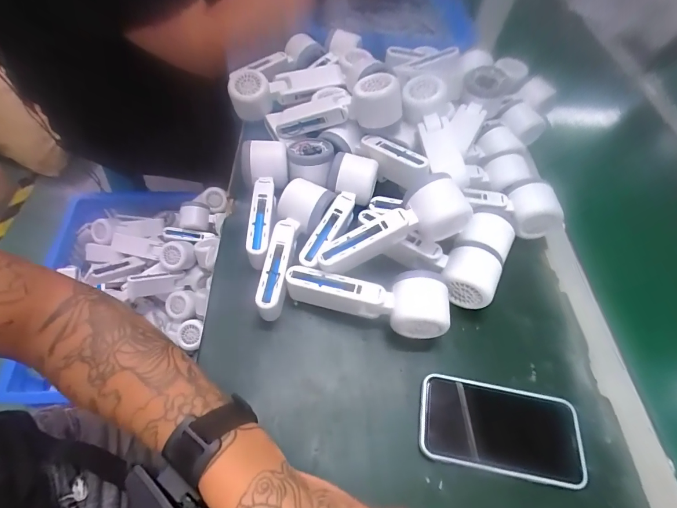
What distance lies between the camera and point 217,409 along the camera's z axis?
0.27 meters

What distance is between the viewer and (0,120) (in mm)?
1173

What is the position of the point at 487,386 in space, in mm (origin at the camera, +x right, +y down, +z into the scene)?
(145, 129, 349)

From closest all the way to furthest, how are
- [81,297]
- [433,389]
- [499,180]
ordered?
[81,297] < [433,389] < [499,180]

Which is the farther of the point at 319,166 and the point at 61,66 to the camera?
the point at 61,66

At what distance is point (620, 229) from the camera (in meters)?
1.05

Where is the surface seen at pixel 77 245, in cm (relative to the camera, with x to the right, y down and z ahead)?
(-56.9, -1.8, 78.3)

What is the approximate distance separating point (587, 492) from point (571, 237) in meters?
0.98

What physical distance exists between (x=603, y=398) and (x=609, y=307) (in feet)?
3.38

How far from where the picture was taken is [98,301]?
30.9 centimetres

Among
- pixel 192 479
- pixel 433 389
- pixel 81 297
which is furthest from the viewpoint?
pixel 433 389

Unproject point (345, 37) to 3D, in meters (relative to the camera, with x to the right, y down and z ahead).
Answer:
(0.011, -0.322, 0.535)

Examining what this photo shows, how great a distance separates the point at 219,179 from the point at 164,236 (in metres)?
0.16

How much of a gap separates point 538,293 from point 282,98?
0.41 metres

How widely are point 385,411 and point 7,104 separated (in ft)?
5.05

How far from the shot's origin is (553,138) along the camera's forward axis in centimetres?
91.2

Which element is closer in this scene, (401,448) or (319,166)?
(401,448)

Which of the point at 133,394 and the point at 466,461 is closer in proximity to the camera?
the point at 133,394

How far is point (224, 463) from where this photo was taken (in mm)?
236

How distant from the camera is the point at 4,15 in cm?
61.3

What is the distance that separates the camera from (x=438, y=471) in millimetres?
313

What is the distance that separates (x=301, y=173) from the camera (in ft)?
1.38

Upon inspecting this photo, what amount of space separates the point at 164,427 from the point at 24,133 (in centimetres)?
143.7
